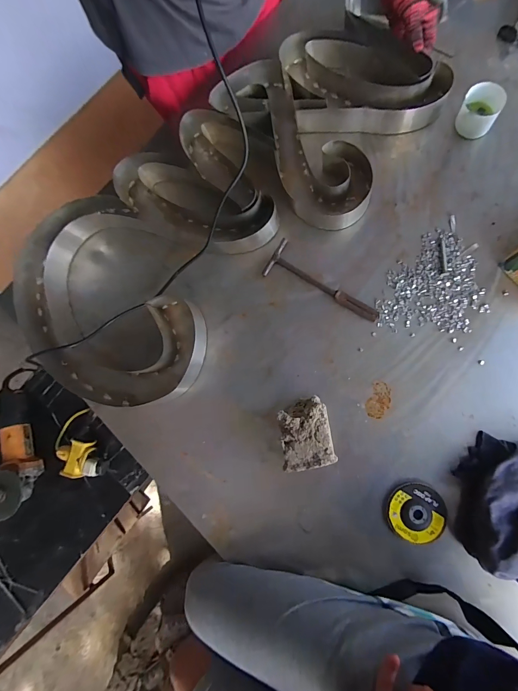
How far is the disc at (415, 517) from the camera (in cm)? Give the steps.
Opposite edges: (384, 513), (447, 513)
True size ≈ 10.2 cm
Apparent size = 447 - 384 = 63 px
Focal length ≈ 320 px
Depth = focal length * true size / apparent size = 320 * 10.2 / 63 = 51.8 cm
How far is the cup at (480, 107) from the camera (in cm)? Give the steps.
Opposite edges: (496, 83), (461, 137)
True size ≈ 11.4 cm
Apparent size = sqrt((496 - 461)^2 + (137 - 83)^2) = 64 px
Depth = focal length * true size / apparent size = 320 * 11.4 / 64 = 57.0 cm
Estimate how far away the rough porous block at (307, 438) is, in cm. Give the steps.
Opposite edges: (297, 400), (312, 469)
True size ≈ 11.5 cm
Apparent size = sqrt((312 - 297)^2 + (469 - 400)^2) = 71 px
Depth = focal length * true size / apparent size = 320 * 11.5 / 71 = 51.8 cm
